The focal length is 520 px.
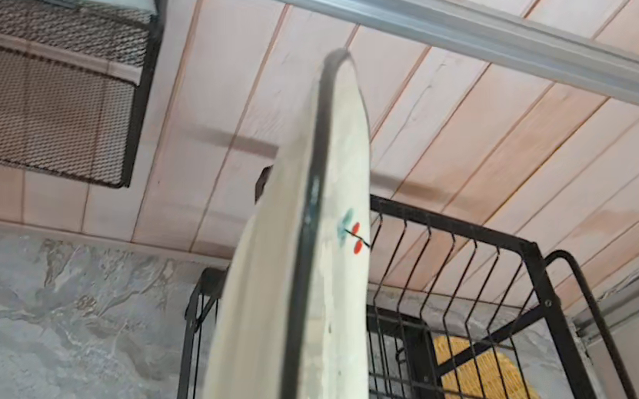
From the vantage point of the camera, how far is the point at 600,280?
84.8 cm

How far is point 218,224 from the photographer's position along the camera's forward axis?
64.2cm

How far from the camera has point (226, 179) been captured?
588 millimetres

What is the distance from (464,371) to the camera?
2.320ft

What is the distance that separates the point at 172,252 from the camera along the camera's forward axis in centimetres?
63.6

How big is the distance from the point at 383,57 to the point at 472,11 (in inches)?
3.62

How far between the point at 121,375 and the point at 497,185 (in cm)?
47.4

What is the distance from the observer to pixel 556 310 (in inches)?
19.43

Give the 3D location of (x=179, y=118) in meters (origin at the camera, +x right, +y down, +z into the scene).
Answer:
(-0.147, -0.078, 0.515)

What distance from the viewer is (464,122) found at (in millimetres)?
583

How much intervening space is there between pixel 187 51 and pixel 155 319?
0.941 feet

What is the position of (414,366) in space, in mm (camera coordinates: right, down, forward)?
(105, 183, 660)

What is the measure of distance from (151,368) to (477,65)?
0.44 metres

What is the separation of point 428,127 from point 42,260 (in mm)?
450

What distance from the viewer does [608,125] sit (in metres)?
0.62

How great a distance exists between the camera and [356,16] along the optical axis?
0.41 meters

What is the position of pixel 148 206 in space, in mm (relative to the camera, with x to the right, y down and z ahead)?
(-210, 8, 600)
